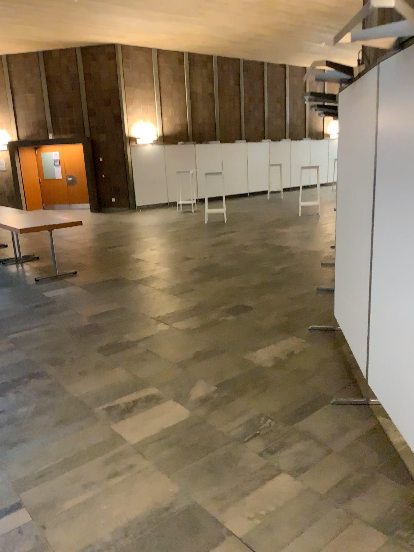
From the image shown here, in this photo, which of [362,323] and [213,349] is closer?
[362,323]

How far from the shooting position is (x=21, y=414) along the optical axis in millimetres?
2861

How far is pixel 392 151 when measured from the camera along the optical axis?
221 centimetres

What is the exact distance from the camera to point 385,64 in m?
2.17

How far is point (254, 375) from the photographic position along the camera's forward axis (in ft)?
10.6

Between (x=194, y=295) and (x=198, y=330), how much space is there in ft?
3.03

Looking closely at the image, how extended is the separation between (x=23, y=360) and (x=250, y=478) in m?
2.25

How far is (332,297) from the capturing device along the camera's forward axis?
4.64m

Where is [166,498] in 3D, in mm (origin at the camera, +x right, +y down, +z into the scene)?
(-184, 1049, 2105)

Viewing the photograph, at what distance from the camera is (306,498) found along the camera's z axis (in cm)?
206

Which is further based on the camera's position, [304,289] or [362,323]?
[304,289]

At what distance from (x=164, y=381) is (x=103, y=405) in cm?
47

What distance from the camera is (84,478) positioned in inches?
88.7

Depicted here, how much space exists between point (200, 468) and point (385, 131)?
1.91 metres

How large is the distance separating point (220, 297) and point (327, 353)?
1.58 m

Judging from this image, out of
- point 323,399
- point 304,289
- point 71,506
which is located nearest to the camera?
point 71,506

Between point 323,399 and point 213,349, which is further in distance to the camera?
point 213,349

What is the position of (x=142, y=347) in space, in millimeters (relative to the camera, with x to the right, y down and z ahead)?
(-529, 641, 3797)

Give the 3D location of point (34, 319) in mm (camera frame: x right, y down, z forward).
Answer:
(-1742, 499, 4648)

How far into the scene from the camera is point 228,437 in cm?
254

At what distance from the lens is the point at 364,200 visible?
2.98 meters

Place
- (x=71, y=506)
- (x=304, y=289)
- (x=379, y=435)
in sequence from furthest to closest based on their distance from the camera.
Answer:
(x=304, y=289)
(x=379, y=435)
(x=71, y=506)

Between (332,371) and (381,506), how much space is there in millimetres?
1308
